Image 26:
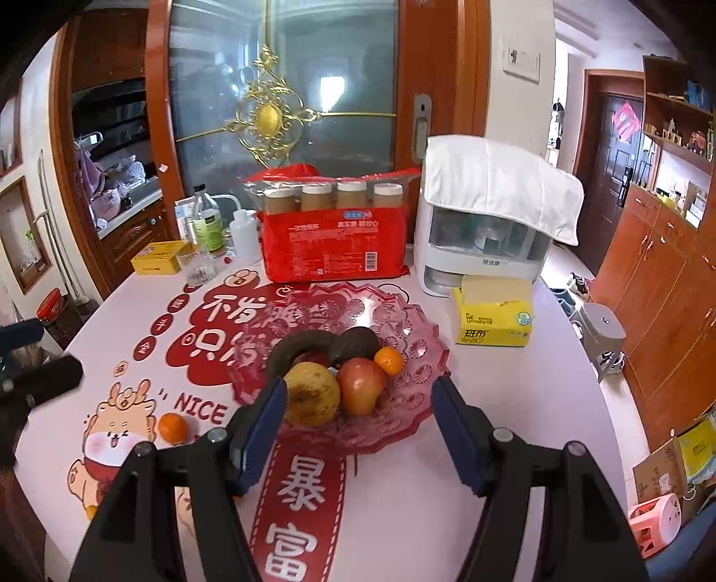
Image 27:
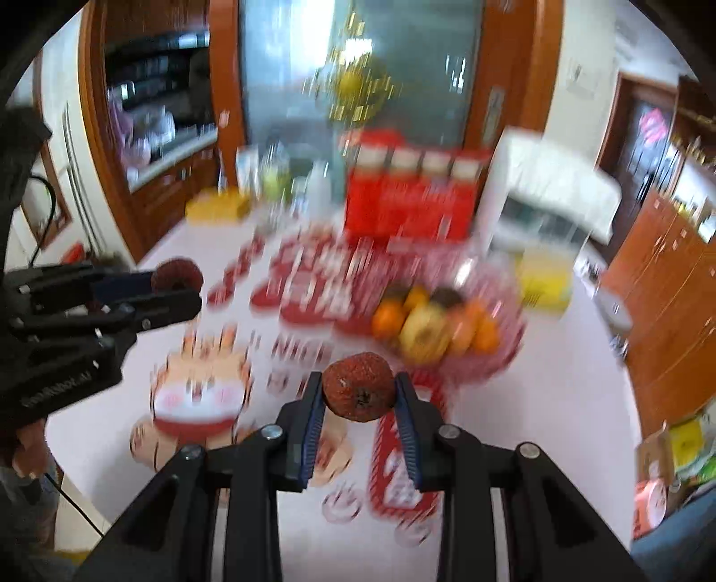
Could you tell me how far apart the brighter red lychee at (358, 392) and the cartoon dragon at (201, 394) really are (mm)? Going straight from the brighter red lychee at (358, 392) to the cartoon dragon at (201, 394) covers 329 millimetres.
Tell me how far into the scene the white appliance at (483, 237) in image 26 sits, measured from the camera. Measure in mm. Relative to the camera, the white appliance at (483, 237) in image 26 sits at a depth of 419 millimetres.
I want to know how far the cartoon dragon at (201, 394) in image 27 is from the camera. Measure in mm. The distance between the camera and the cartoon dragon at (201, 394) in image 27 comes out to 329 millimetres.
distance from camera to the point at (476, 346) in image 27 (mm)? The z-distance from the camera to the point at (476, 346) in image 27 is 353 millimetres.
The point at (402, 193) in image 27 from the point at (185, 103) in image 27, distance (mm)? The real-world distance between the point at (402, 193) in image 27 and the point at (185, 103) in image 27 is approximately 2265 millimetres.
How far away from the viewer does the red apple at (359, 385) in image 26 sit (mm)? The estimated depth of the red apple at (359, 385) in image 26 from the camera is 300 millimetres.
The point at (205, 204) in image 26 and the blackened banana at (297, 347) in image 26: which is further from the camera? Between the point at (205, 204) in image 26 and the blackened banana at (297, 347) in image 26, the one lying at greater depth is the point at (205, 204) in image 26.
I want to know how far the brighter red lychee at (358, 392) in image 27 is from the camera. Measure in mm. The brighter red lychee at (358, 392) in image 27 sits 104 millimetres from the camera.
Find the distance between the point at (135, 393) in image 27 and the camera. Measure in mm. Measured from the camera, the point at (135, 393) in image 27 is 310 millimetres away.
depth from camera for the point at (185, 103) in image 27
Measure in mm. From the lens, the point at (185, 103) in image 27 is about 1407 millimetres away.
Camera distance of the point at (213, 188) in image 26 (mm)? Relative to the camera, the point at (213, 188) in image 26 sits at a depth of 620 millimetres.
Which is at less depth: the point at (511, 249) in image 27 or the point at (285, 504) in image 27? From the camera's viewpoint, the closer of the point at (511, 249) in image 27 and the point at (285, 504) in image 27 is the point at (285, 504) in image 27.
